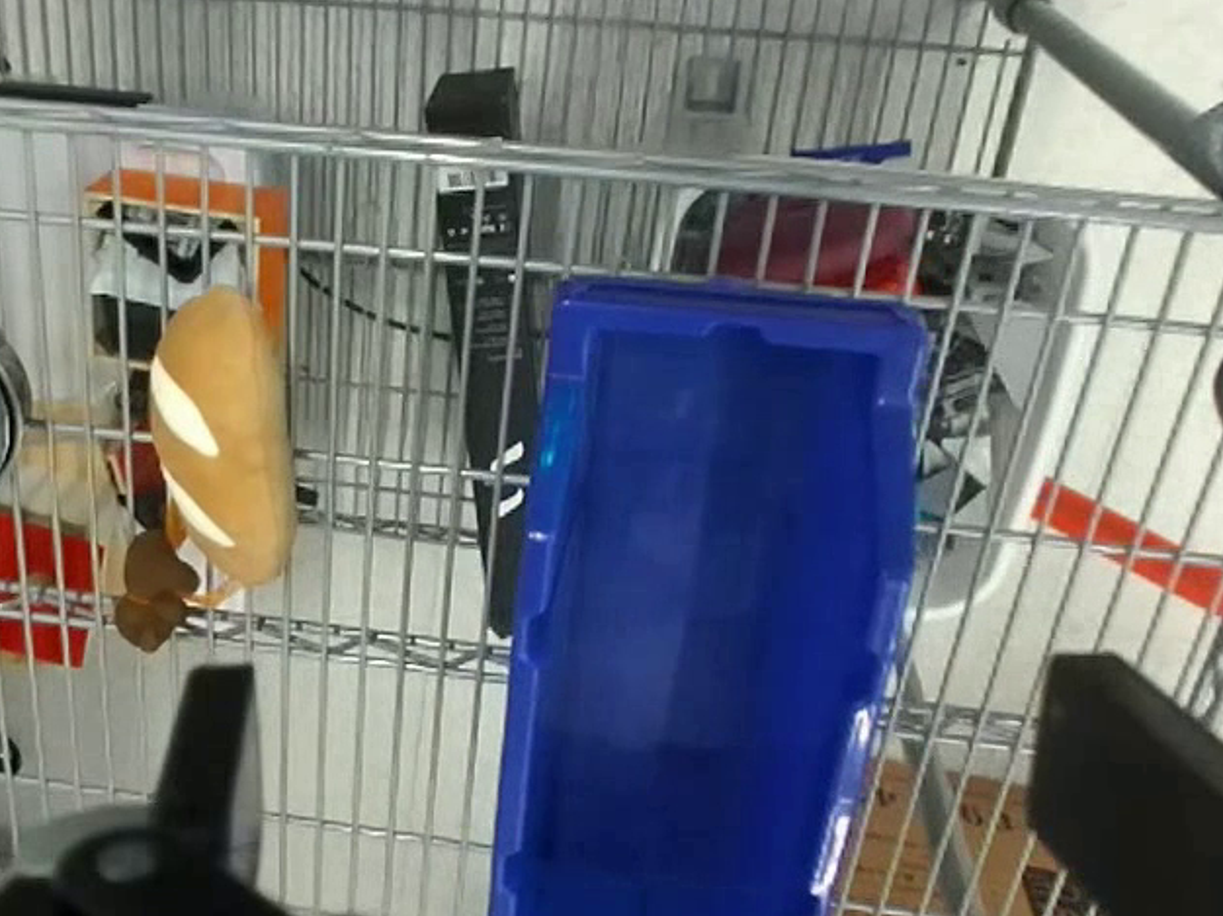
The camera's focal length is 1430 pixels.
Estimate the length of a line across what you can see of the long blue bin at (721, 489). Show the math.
Actual size ≈ 13.4 cm
Opposite edges: (514, 649), (884, 684)
Size in the image = √((884 − 514)² + (684 − 649)²) = 372 px
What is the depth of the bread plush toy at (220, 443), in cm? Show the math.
Actual size ≈ 12.8 cm
Opposite edges: (207, 294), (233, 578)
Size in the image = √((233 − 207)² + (578 − 294)²) = 285 px
Distance from the camera = focal length × actual size / size in the image = 1430 × 12.8 / 285 = 64.2 cm
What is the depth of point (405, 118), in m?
1.234
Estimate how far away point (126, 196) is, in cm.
98.5
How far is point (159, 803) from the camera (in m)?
0.128
